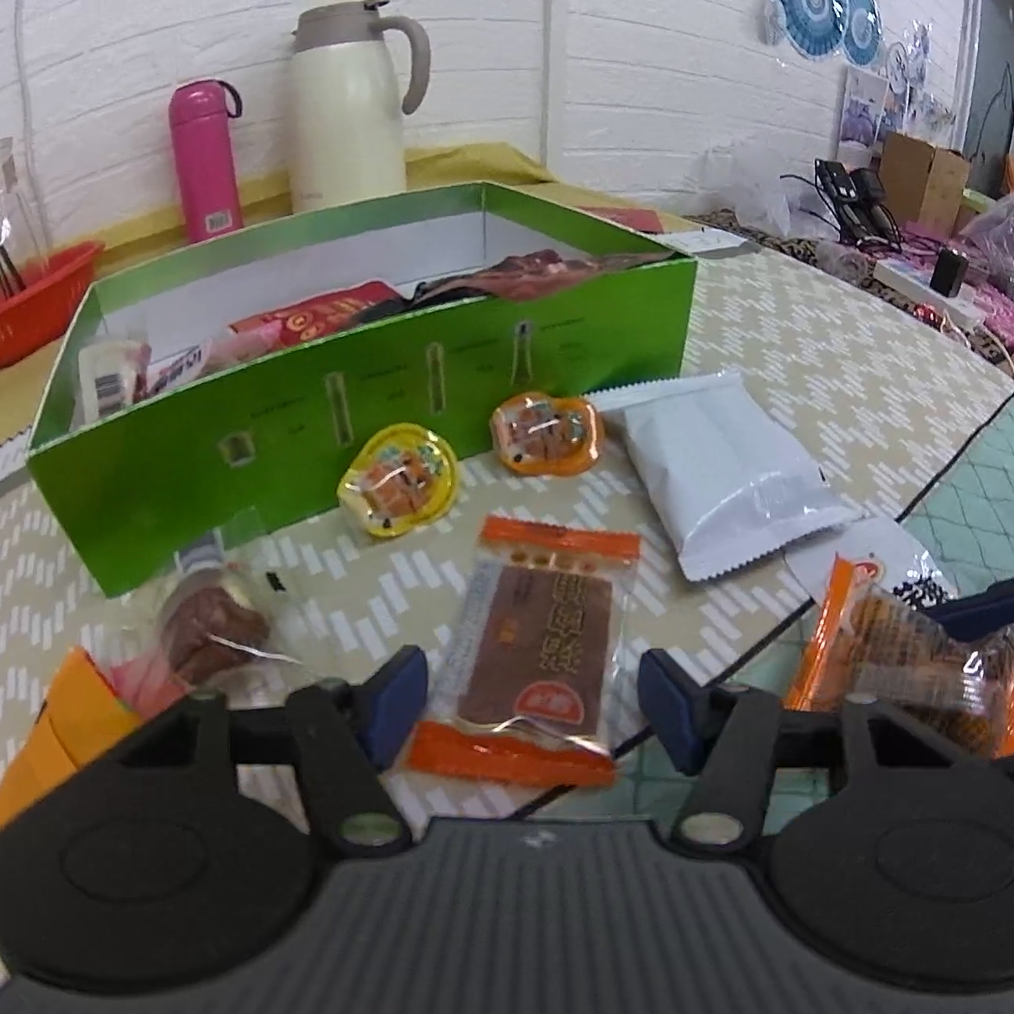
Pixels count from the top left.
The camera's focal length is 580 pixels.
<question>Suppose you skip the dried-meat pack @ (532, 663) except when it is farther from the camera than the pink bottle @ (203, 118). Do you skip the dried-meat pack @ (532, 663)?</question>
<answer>Yes</answer>
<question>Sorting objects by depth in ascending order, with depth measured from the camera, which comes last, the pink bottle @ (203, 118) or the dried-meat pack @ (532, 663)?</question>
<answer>The pink bottle</answer>
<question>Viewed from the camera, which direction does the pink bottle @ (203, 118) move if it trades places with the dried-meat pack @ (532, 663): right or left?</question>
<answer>Right</answer>
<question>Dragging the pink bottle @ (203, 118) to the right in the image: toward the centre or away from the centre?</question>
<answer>Toward the centre</answer>
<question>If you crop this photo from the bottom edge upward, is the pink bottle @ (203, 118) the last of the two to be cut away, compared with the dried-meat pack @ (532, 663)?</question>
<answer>Yes</answer>
